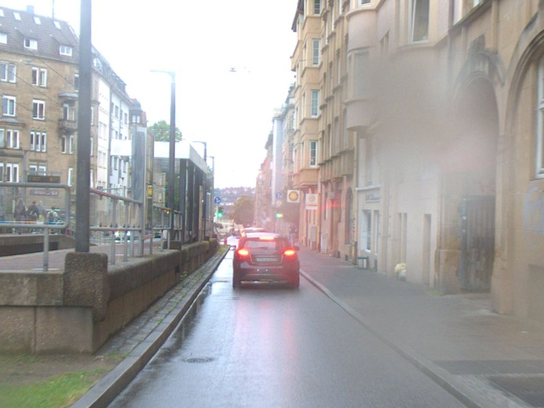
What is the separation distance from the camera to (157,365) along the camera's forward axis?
10481 millimetres

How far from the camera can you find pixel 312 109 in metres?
58.4

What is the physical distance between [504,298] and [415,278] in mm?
9099

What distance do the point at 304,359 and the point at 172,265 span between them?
300 inches

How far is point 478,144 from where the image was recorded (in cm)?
1982

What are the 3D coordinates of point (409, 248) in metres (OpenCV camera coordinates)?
(4.03, 1.24, 25.34)

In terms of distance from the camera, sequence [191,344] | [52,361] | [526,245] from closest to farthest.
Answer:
[52,361] < [191,344] < [526,245]

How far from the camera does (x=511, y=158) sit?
1530 cm

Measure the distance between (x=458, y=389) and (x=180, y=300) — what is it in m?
10.6

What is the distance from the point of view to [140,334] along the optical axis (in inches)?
474

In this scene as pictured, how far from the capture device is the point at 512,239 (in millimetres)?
15326

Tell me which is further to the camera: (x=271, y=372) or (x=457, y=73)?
(x=457, y=73)

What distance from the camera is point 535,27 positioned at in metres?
14.1

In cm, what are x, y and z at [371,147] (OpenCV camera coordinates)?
(395, -212, 3433)

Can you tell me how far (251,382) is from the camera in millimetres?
9112

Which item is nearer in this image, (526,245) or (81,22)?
(81,22)

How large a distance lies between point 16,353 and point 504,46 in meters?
10.6

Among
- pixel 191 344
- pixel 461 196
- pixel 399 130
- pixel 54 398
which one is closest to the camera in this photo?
pixel 54 398

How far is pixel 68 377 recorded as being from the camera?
9076mm

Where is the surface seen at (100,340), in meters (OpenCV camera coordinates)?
(-1.93, 1.47, 9.95)

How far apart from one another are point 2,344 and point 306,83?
50.1m

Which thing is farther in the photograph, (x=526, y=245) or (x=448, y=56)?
(x=448, y=56)

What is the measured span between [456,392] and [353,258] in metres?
29.5
